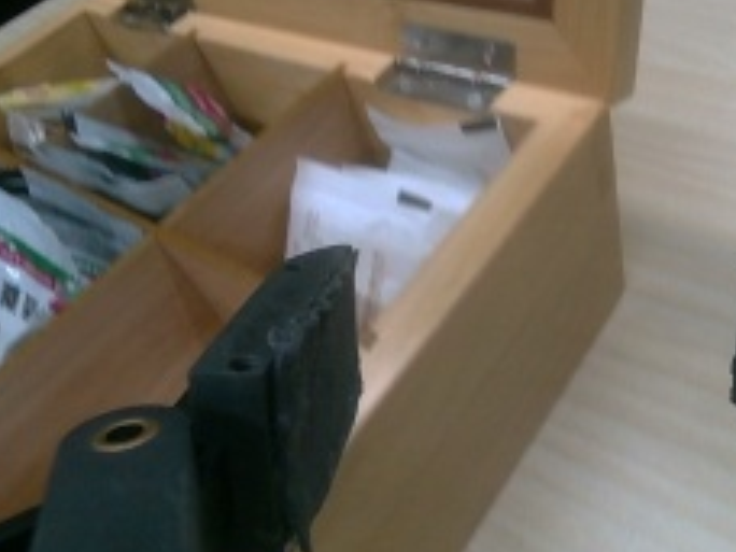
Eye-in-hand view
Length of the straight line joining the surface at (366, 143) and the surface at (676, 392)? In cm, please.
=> 11.6cm
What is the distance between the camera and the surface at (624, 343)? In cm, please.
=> 20.1cm
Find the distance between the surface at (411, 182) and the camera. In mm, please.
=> 187mm
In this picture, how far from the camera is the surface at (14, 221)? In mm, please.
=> 200mm
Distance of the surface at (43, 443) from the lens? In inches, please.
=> 6.9in
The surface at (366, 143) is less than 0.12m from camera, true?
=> no
